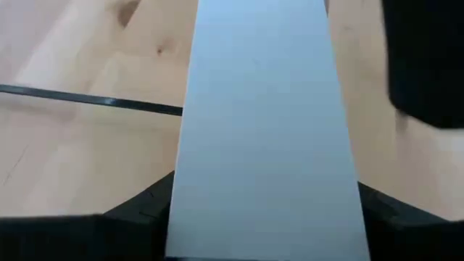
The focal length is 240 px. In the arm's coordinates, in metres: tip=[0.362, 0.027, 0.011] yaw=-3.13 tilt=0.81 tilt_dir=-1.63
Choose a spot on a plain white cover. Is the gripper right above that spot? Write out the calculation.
Plain white cover: pixel (266, 205)
Where the gripper would land: (255, 173)
Error right in the image ~ -0.003 m
Error up in the image ~ -0.020 m
Image right, in the arm's axes = (cos(yaw), sin(yaw)) = (cos(-3.13), sin(-3.13)) = (-1.000, -0.012)
Image up, in the arm's axes = (-sin(yaw), cos(yaw)) = (0.012, -1.000)
Move = error right * image right + error up * image up = -0.003 * (-1.000, -0.012) + (-0.020) * (0.012, -1.000) = (0.003, 0.020) m
Target = tip + move = (0.362, 0.027) + (0.003, 0.020) = (0.365, 0.047) m
Length of the move = sqrt(0.003**2 + 0.020**2) = 0.02022 m
Lined up (within 0.02 m)? 0.02022 >= 0.02, so no
